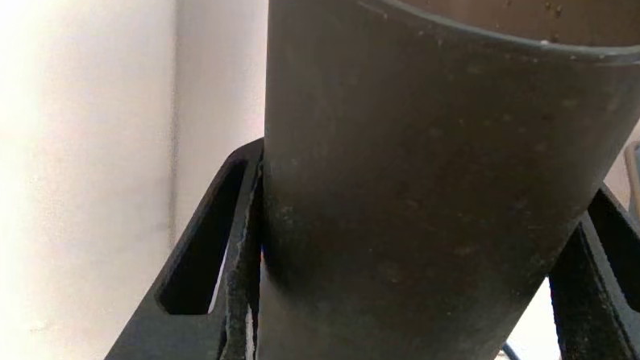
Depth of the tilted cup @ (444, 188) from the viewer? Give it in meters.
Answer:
0.076
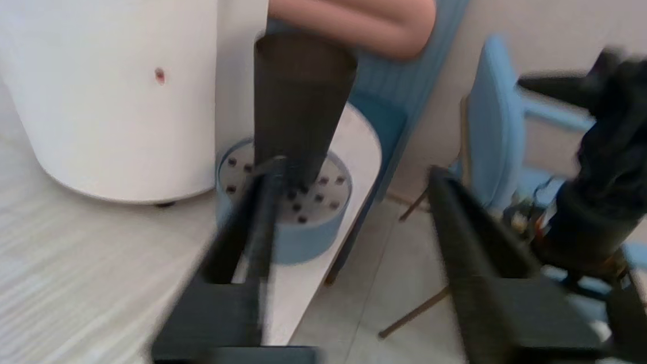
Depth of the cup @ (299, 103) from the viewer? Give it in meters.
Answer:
0.259
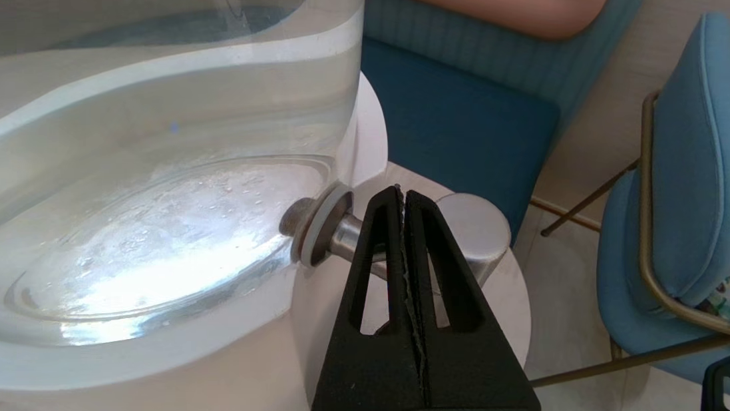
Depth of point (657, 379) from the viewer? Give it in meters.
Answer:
1.133
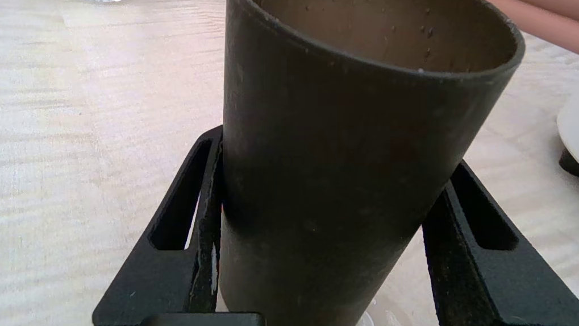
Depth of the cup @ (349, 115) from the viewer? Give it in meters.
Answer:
0.056
